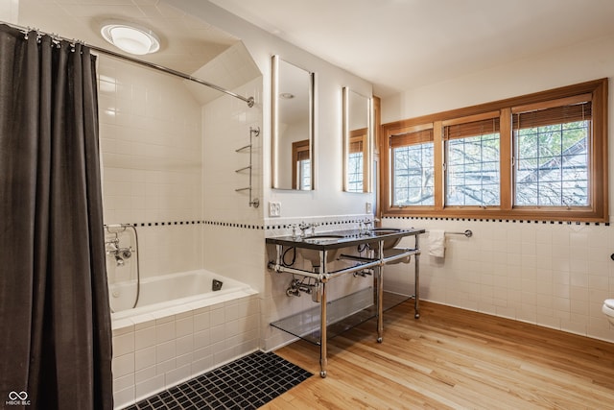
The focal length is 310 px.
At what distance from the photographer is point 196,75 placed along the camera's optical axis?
2820 millimetres

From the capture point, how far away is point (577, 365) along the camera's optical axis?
2162 millimetres

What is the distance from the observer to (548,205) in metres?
2.82

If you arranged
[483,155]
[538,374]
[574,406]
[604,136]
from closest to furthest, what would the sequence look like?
[574,406] < [538,374] < [604,136] < [483,155]

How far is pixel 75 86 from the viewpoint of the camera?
1493 mm

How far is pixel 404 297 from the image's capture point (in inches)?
124

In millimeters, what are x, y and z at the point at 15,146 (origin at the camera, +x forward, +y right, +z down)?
(1349, -1258, -253)

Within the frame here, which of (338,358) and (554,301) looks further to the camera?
(554,301)

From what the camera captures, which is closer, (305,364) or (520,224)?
(305,364)

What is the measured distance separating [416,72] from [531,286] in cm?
232

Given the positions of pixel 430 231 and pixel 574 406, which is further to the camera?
pixel 430 231

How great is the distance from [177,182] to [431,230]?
8.85 feet

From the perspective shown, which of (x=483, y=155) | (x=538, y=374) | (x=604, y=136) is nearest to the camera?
(x=538, y=374)

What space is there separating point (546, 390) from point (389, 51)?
8.89 ft

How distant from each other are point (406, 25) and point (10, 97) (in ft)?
7.95

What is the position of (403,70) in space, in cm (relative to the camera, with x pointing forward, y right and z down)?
(312, 97, -135)

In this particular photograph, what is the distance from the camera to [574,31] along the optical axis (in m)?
2.41

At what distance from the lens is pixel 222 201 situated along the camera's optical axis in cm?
291

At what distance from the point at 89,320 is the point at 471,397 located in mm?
2079

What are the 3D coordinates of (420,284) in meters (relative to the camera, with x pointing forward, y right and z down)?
(3.60, 1.31, 0.92)

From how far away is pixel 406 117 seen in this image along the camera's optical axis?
145 inches

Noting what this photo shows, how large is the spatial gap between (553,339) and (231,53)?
11.3 ft

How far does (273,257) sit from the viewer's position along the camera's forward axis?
2453 mm
